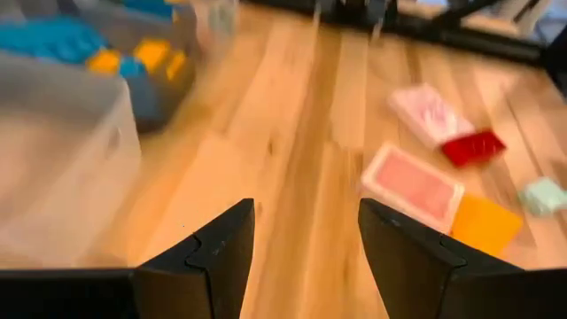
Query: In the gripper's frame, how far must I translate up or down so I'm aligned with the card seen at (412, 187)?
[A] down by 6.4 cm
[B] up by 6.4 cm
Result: A
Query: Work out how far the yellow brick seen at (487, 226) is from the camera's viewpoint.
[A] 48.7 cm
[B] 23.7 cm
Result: B
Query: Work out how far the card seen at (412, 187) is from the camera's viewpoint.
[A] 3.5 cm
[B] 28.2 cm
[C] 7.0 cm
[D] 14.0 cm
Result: B
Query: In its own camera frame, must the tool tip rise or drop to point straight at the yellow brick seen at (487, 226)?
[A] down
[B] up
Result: A
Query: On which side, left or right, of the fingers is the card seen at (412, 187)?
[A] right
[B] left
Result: A
